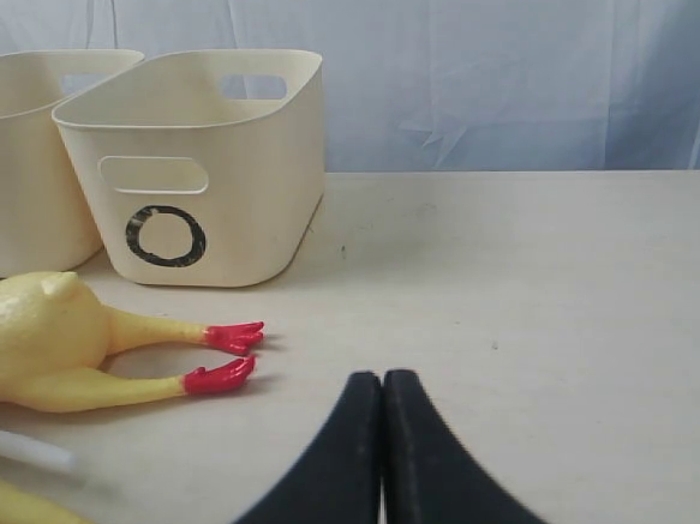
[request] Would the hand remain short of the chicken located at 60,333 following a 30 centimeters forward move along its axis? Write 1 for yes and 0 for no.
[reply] 0
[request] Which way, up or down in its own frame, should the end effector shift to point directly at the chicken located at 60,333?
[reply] down
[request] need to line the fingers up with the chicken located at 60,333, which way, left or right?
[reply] left
